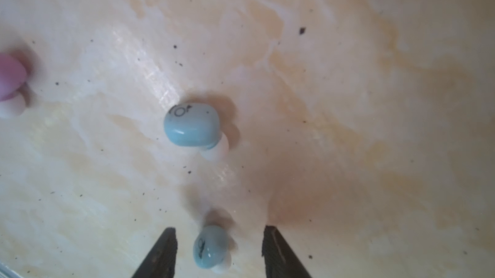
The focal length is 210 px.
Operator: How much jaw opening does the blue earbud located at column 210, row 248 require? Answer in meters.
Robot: 0.018
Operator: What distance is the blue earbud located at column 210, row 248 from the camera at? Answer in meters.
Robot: 0.101
